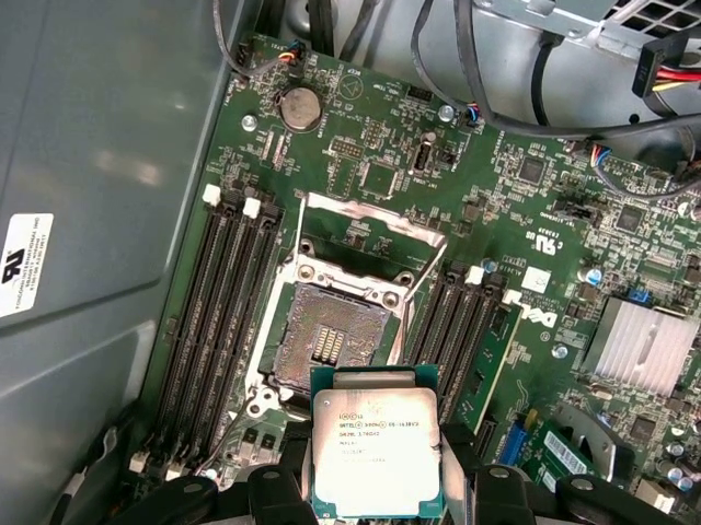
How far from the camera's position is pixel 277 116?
22.1 centimetres

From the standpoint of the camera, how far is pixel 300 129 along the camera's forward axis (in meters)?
0.219

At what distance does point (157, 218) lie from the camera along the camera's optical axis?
19.7cm

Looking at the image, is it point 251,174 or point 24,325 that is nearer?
point 24,325

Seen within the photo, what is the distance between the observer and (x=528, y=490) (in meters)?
0.101

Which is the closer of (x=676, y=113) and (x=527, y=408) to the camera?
(x=676, y=113)

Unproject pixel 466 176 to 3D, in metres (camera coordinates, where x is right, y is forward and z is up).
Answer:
(0.060, 0.224, 0.047)

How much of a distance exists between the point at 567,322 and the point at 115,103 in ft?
0.757

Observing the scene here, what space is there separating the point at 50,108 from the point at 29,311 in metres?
0.061

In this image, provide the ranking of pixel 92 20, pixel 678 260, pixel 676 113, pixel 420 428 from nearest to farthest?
1. pixel 92 20
2. pixel 420 428
3. pixel 676 113
4. pixel 678 260

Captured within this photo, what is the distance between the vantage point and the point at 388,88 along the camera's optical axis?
0.220 meters

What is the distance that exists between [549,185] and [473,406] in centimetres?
12.0

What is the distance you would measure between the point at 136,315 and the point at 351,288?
4.15 inches

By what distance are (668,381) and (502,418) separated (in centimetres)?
8.7

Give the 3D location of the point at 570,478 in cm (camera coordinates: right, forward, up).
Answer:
(5.2, 10.2, -5.0)

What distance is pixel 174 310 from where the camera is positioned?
0.232 meters

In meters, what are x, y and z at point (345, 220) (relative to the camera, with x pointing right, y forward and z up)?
(-0.003, 0.227, 0.025)

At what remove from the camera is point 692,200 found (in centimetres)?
22.5

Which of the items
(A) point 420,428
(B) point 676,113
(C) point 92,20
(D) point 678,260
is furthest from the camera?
(D) point 678,260

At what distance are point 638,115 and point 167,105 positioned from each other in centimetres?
23.8

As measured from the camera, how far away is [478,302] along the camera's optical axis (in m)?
0.226

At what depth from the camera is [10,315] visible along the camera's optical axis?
12.3 cm
